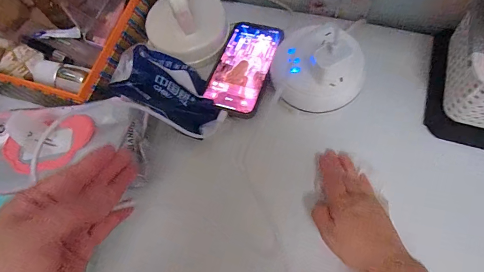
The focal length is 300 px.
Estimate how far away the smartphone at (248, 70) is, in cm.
43.2
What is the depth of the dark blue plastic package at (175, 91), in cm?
39.6
